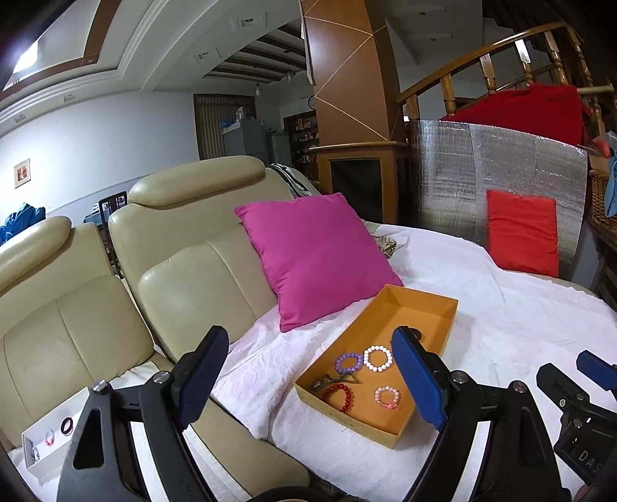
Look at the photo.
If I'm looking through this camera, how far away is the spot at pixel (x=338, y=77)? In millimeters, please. Around 887 millimeters.
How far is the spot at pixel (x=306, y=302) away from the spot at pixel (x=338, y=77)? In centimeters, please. Around 106.6 centimeters.
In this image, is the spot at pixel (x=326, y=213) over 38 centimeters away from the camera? Yep.
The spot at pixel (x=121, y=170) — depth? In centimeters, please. Around 265.4 centimeters.
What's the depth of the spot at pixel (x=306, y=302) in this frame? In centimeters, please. Around 57.6 centimeters.
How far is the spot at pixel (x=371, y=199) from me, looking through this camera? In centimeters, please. Around 110.9 centimeters.
